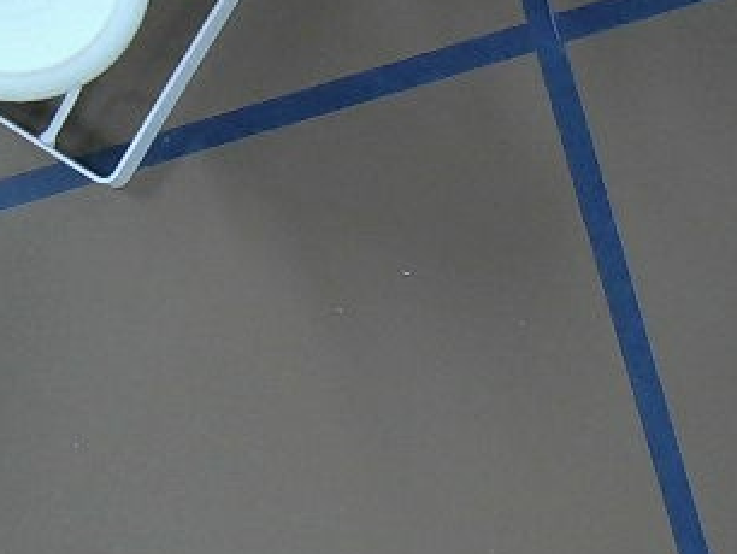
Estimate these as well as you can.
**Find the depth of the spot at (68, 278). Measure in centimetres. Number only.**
39.2

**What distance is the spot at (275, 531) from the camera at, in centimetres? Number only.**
38.7

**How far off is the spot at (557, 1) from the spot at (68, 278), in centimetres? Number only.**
19.1

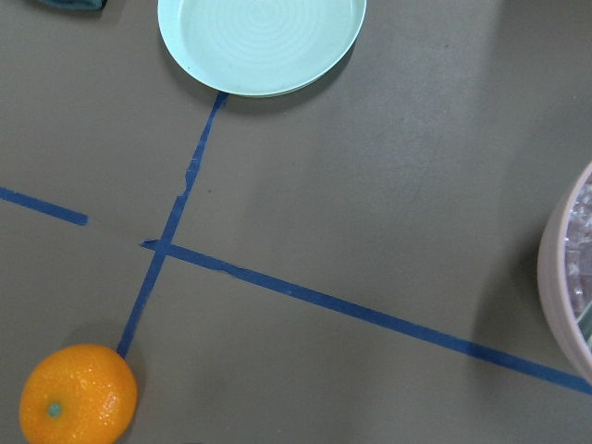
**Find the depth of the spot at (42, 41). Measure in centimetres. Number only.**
34.6

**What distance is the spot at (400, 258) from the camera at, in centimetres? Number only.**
30.1

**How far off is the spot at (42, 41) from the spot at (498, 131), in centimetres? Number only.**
36.6

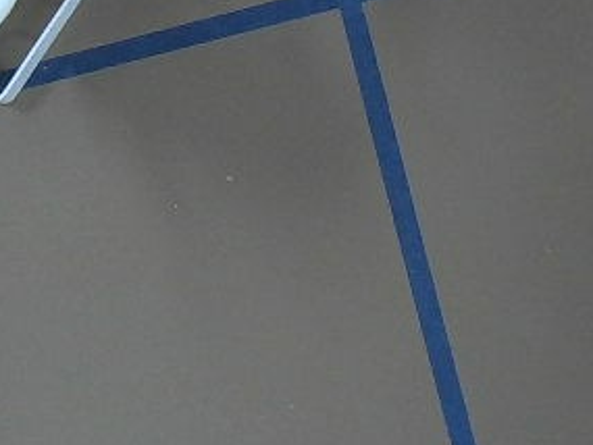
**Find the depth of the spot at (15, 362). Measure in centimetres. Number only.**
41.9

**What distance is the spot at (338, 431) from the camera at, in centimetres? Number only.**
42.1

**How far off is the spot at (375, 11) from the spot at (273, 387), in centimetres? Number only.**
16.7

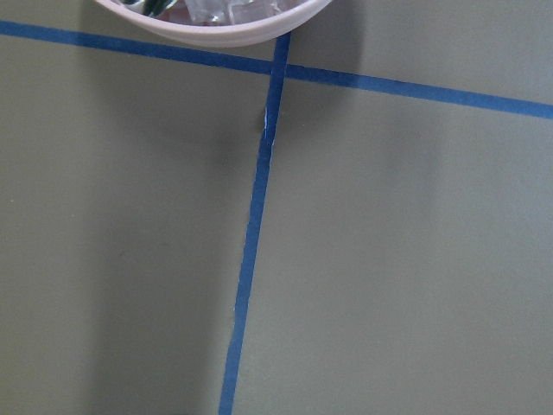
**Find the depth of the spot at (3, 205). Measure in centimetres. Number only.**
29.5

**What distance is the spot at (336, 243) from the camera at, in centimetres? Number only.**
29.7

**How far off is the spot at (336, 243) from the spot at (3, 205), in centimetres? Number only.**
24.8

